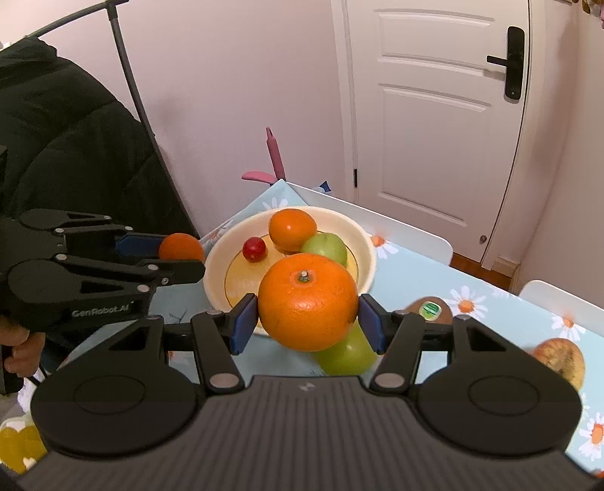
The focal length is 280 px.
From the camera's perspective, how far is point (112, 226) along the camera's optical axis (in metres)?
0.183

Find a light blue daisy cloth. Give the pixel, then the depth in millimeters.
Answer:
(415, 271), 320 millimeters

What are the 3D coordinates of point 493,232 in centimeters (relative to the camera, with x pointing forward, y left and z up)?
(108.4, -86.3, -0.6)

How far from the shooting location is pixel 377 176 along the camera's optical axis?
1372 millimetres

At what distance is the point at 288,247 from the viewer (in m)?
0.344

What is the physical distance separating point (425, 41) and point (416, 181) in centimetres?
64.2

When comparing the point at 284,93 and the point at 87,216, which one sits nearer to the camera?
the point at 87,216

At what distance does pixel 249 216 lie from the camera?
390 mm

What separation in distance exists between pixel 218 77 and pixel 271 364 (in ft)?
2.607

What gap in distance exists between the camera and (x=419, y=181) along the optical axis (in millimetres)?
1227

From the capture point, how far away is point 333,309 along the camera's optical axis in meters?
0.122

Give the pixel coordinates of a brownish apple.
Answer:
[561,360]

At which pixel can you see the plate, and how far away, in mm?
[362, 241], 331 mm

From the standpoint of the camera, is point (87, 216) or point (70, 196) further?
point (70, 196)

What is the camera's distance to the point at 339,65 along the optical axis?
111.3cm

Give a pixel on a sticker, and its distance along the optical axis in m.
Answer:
(432, 310), 0.237 m

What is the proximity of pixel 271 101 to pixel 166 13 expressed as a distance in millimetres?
498

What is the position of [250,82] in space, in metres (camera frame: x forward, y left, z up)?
(0.822, 0.182, 0.490)

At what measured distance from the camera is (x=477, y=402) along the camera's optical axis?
4.3cm

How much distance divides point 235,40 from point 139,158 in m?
0.492

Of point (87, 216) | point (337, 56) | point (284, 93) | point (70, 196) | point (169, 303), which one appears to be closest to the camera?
point (87, 216)
